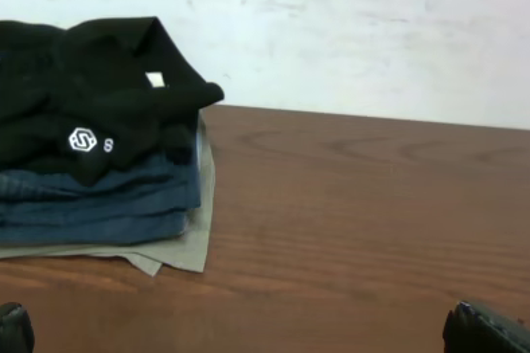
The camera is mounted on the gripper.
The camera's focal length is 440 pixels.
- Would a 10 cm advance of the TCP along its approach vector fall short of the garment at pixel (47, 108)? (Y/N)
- Y
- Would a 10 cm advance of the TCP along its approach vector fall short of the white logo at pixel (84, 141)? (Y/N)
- Y
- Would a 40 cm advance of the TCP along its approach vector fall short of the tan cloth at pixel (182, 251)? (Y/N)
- N
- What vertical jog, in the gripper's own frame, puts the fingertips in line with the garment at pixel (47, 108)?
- 2.4 cm down
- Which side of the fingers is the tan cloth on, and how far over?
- 4.6 cm to the left
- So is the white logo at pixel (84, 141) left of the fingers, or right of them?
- Left
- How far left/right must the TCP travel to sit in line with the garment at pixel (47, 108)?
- 13.7 cm to the left
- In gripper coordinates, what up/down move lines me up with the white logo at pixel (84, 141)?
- 4.6 cm down
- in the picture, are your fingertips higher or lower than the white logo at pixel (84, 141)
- Lower
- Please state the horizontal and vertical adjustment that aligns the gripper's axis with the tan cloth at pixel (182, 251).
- 4.6 cm to the left; 13.5 cm down
